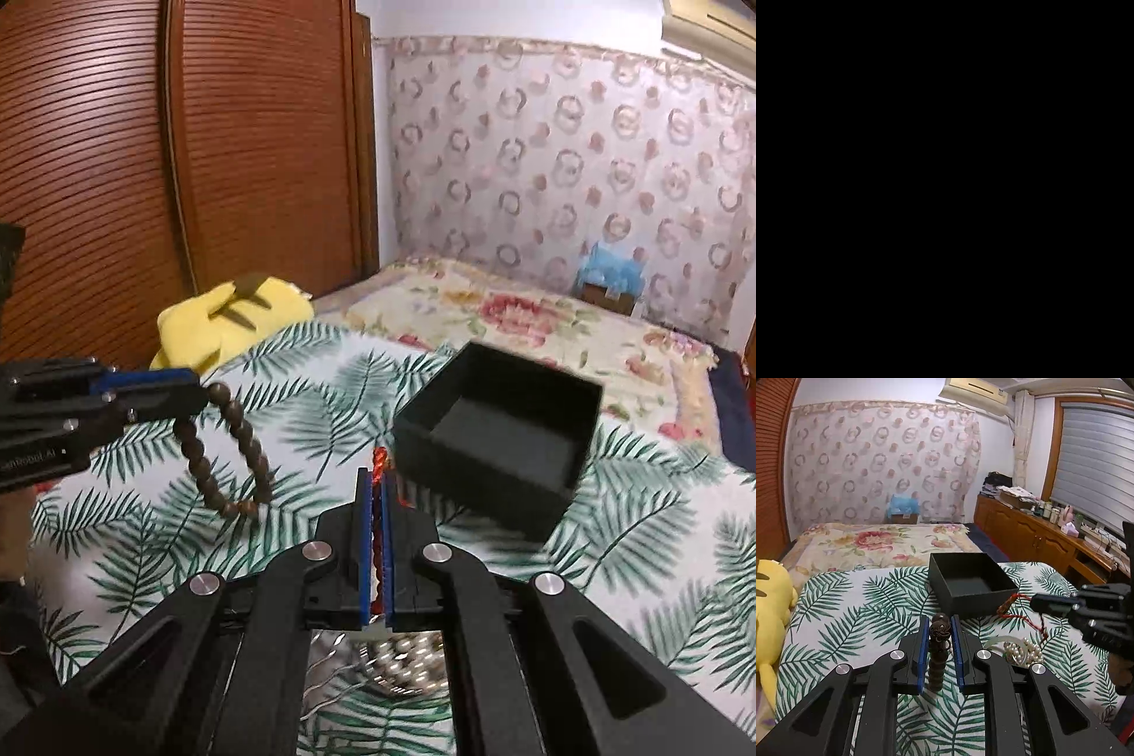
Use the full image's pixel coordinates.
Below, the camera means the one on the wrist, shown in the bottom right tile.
farther item, the black box @ [969, 584] vs point [954, 474]: point [954, 474]
lens-to-point [824, 472] distance (centimeters): 143
measured depth of point [877, 450] (centimeters): 156
range point [1047, 454] to the black box @ [969, 584] (centimeters): 215
distance point [1055, 507] to point [1062, 492] (centimeters): 23
point [1055, 507] camera range (centimeters): 160
depth of point [856, 436] (centimeters): 137
viewer distance to point [1047, 454] (centimeters): 155
